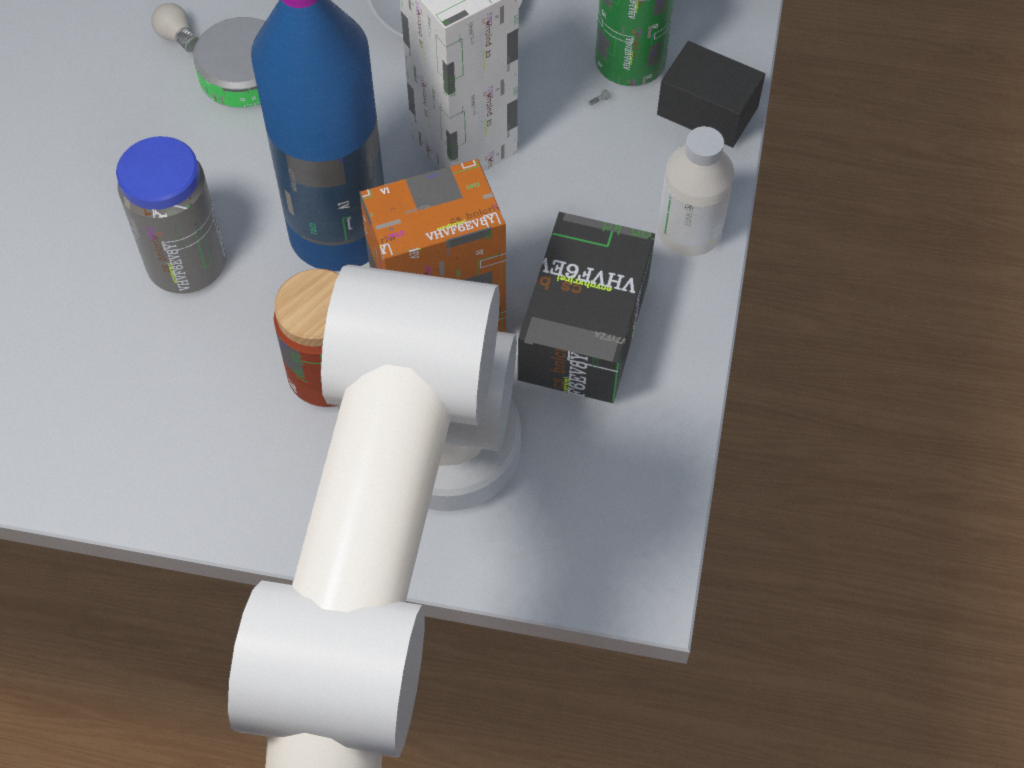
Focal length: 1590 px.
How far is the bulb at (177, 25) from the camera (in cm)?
145.8
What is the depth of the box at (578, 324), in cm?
130.7
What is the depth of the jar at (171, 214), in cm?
128.7
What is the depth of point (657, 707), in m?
1.980
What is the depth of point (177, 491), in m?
1.267
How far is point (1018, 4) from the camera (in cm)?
254.6
